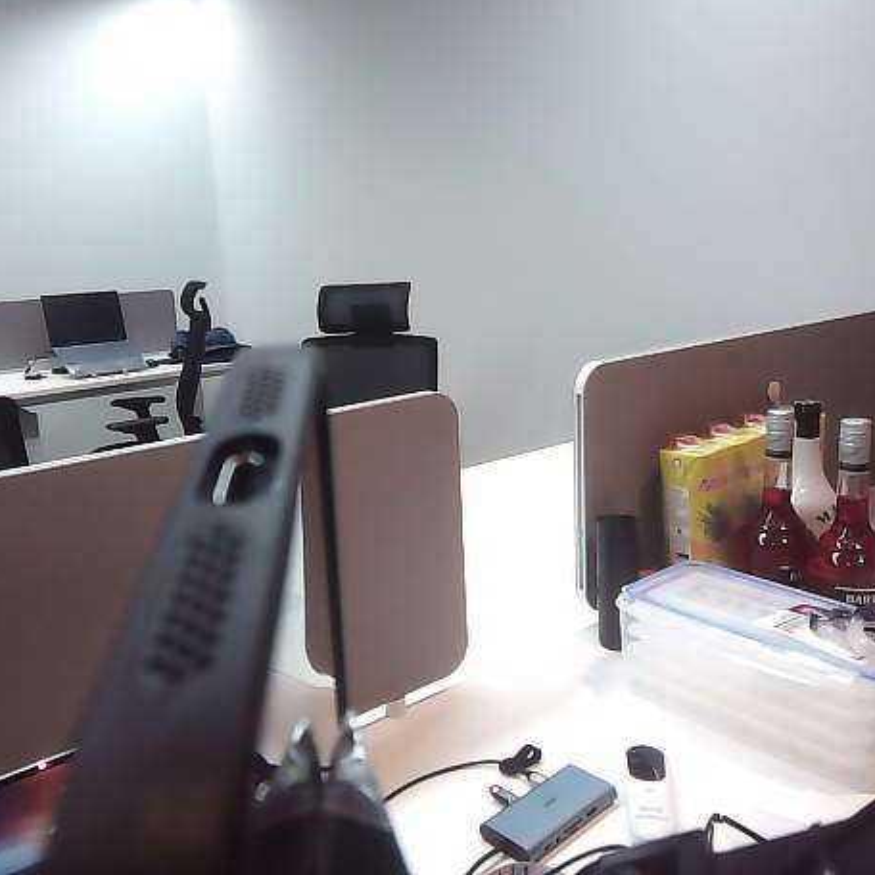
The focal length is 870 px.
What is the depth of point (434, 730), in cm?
91.6
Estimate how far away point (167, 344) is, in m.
4.539
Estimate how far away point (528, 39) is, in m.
2.913
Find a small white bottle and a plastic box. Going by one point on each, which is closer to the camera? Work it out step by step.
Small white bottle: pixel (812, 496), depth ≈ 106.1 cm
Plastic box: pixel (826, 693), depth ≈ 77.5 cm
Compare the depths: 77.5 < 106.1
Answer: plastic box
